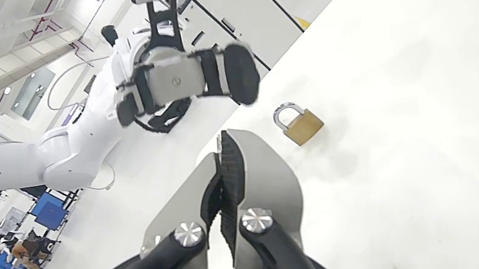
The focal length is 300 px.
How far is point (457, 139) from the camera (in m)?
0.226
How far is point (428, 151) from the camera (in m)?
0.241
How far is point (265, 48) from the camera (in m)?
2.317
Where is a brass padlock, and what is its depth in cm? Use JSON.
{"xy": [304, 126], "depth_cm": 38.4}
